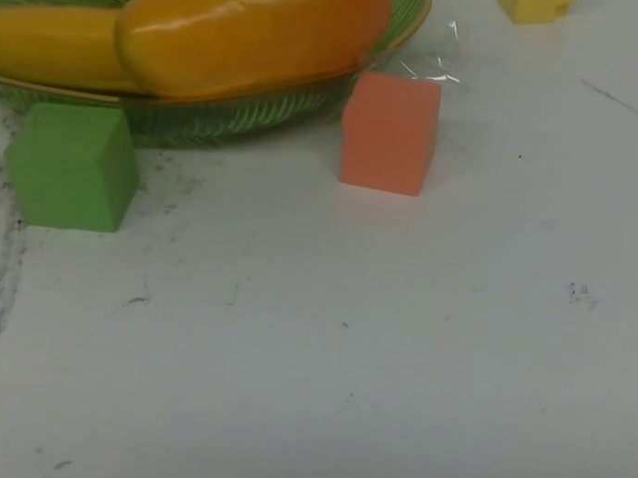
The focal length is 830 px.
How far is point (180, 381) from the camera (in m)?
0.27
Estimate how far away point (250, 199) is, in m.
0.34
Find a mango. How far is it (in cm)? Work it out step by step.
Location: (249, 24)
Edge pixels: (116, 34), (390, 11)
Size in pixels = sqrt((390 - 116)^2 + (34 - 11)^2) = 275 px
Actual size: about 11.4 cm
Depth = focal length * actual size / size in pixels = 830 * 11.4 / 275 = 34.4 cm
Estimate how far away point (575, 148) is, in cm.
38.6
